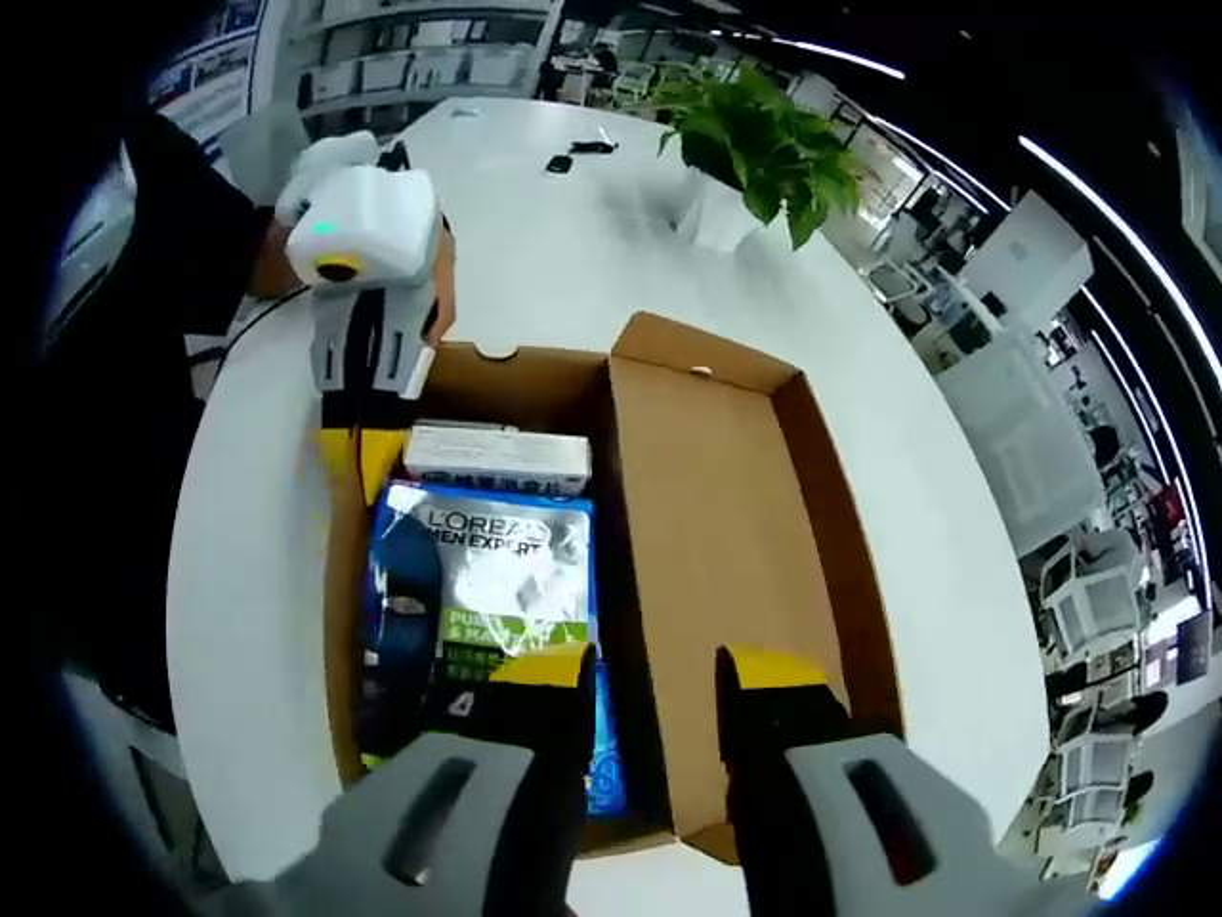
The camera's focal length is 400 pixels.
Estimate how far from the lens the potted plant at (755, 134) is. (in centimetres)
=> About 40.6 centimetres
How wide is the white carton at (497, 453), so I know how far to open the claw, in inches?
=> About 1.5 inches
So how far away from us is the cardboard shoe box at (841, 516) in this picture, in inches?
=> About 10.4 inches
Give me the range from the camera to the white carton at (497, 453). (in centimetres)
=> About 23.6 centimetres
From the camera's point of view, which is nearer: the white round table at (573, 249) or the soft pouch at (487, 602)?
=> The soft pouch
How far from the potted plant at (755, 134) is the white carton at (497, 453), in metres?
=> About 0.550 metres
